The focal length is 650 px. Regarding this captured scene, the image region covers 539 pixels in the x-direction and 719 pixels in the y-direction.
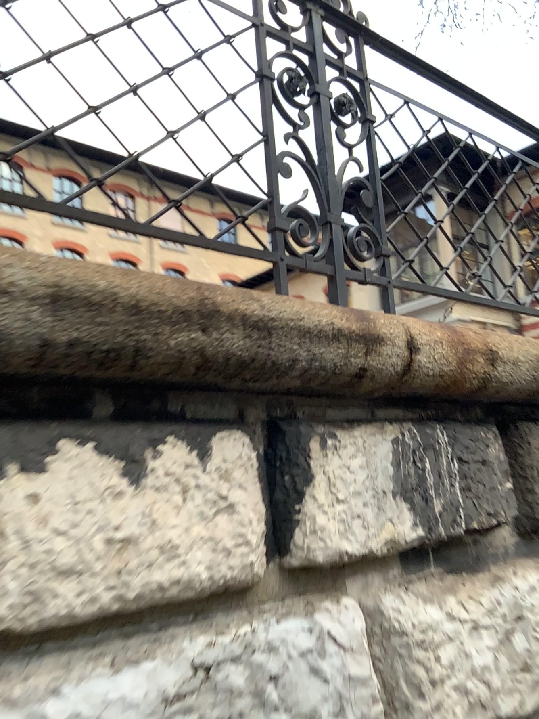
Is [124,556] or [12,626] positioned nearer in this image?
[12,626]

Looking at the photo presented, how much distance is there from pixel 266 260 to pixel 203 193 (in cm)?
22

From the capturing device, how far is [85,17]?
4.52 ft

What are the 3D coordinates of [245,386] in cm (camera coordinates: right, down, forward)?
(-5, 6, 133)

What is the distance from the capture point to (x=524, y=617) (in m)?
1.75

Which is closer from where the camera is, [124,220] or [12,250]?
[12,250]

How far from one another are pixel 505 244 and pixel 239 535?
1.69 metres

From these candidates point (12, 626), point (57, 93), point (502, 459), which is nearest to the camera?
point (12, 626)

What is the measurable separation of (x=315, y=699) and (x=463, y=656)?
1.63ft

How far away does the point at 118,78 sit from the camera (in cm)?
142

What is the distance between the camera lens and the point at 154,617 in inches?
46.9

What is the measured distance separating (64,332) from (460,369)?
1.05 meters

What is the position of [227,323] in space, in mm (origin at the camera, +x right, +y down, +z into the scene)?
(-77, -66, 1192)

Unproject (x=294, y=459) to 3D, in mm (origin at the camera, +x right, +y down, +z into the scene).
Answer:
(54, 219, 1422)

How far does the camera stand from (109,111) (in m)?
1.39

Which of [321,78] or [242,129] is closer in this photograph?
[242,129]

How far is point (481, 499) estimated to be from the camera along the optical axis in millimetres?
1789

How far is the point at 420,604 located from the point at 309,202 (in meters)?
1.05

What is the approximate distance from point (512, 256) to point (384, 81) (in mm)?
804

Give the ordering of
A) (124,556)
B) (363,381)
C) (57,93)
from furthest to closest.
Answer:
(363,381)
(57,93)
(124,556)

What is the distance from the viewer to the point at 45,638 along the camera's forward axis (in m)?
1.07

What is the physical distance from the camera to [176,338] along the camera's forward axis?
3.68ft

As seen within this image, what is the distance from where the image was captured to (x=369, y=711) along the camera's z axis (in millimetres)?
1291
